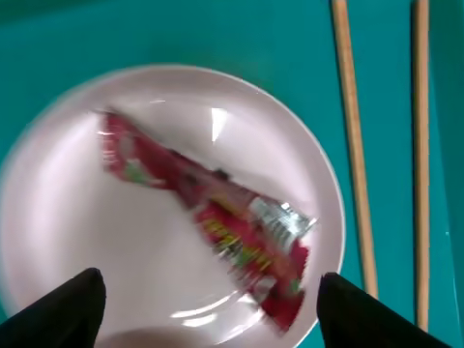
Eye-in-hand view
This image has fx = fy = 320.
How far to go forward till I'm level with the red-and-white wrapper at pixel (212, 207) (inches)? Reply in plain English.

The approach-axis offset between the TCP and the red-and-white wrapper at pixel (212, 207) is 2.3 inches.

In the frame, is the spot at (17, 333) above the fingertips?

No.

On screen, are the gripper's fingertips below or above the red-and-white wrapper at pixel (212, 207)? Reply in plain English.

The gripper's fingertips appear below the red-and-white wrapper at pixel (212, 207) in the picture.

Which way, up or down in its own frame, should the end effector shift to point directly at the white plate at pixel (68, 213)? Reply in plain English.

For pointing at the white plate at pixel (68, 213), the required vertical shift in the gripper's frame is down.

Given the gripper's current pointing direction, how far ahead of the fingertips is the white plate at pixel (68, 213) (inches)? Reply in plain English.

In the pointing direction, the distance still to close between the jaws and the white plate at pixel (68, 213) is 3.1 inches.

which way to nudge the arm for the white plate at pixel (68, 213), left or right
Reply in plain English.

From the hand's current position, the white plate at pixel (68, 213) is to the left.

